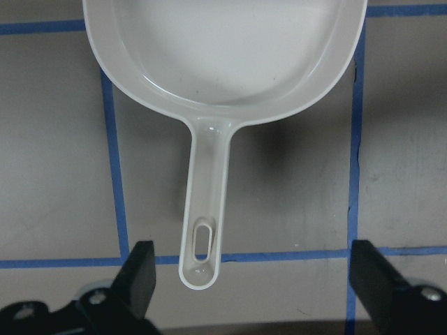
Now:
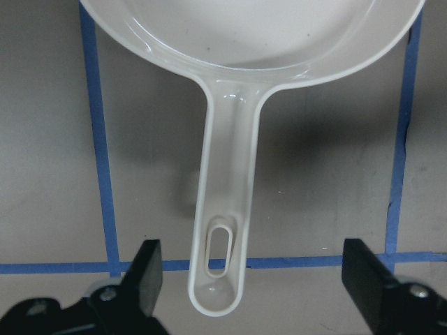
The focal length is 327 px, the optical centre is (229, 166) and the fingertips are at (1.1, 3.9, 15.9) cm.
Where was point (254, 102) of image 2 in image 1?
[226, 134]
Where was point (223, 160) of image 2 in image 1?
[204, 176]
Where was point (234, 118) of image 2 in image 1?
[212, 146]
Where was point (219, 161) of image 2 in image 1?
[201, 177]
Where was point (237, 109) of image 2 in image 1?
[215, 138]
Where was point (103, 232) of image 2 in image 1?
[116, 232]
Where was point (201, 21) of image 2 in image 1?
[191, 71]
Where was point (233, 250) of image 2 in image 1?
[213, 242]
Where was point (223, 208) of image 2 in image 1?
[205, 211]
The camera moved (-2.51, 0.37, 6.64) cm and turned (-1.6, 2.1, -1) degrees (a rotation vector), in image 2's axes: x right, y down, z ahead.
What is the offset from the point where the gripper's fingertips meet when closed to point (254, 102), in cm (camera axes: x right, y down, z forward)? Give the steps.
In image 1: (226, 134)
Lens distortion: small
With the camera's turn undone = (226, 134) rotated by (1.6, -2.1, 1) degrees = (215, 125)
Parallax in x = 215 - 254 = -39 px
Pixels from centre = 215 - 229 = -14 px
Depth = (focal length × move right - pixels from centre × move ahead) / parallax = (327 × (-2.51) - (-14) × 6.64) / (-39) = (-820.77 - (-92.96)) / (-39) = -727.81 / (-39) = 18.7 cm
Right of the camera = (x - centre x) × depth / focal length = (254 - 229) × 18.7 / 327 = 1.4 cm
Down from the camera = (y - centre y) × depth / focal length = (102 - 166) × 18.7 / 327 = -3.7 cm
Offset = (right, down, depth) - fingertips = (1.4, -3.7, 18.7) - (1.1, 3.9, 15.9) = (0.3, -7.6, 2.8) cm
Between the fingers? no
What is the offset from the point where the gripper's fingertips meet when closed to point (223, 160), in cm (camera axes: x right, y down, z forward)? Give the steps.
In image 1: (204, 176)
Lens distortion: small
With the camera's turn undone = (204, 176) rotated by (1.6, -2.1, 1) degrees = (192, 166)
Parallax in x = 192 - 223 = -31 px
Pixels from centre = 192 - 229 = -37 px
Depth = (focal length × move right - pixels from centre × move ahead) / parallax = (327 × (-2.51) - (-37) × 6.64) / (-31) = (-820.77 - (-245.68)) / (-31) = -575.09 / (-31) = 18.6 cm
Right of the camera = (x - centre x) × depth / focal length = (223 - 229) × 18.6 / 327 = -0.3 cm
Down from the camera = (y - centre y) × depth / focal length = (160 - 166) × 18.6 / 327 = -0.3 cm
Offset = (right, down, depth) - fingertips = (-0.3, -0.3, 18.6) - (1.1, 3.9, 15.9) = (-1.4, -4.2, 2.7) cm
Between the fingers? no
